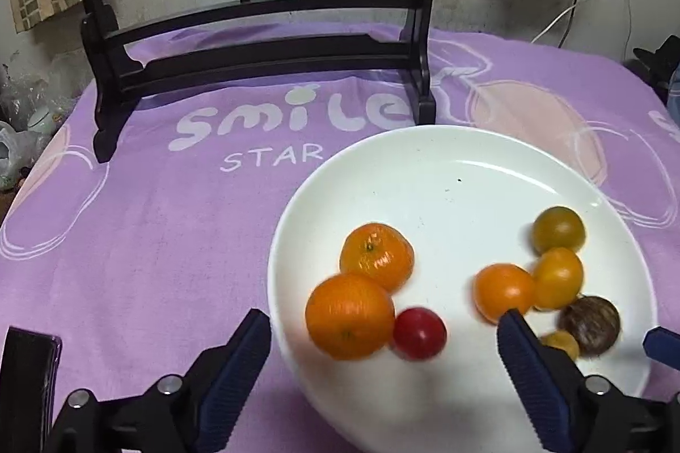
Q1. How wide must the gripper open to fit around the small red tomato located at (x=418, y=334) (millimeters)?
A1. 29 mm or so.

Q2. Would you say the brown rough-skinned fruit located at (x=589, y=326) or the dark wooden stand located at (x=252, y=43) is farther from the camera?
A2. The dark wooden stand is deeper.

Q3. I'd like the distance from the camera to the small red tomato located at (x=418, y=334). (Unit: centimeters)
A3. Close to 17.2 cm.

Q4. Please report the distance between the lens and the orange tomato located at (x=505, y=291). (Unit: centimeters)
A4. 18.4 cm from the camera.

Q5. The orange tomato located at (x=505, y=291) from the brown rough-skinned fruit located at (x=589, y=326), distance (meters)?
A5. 0.063 m

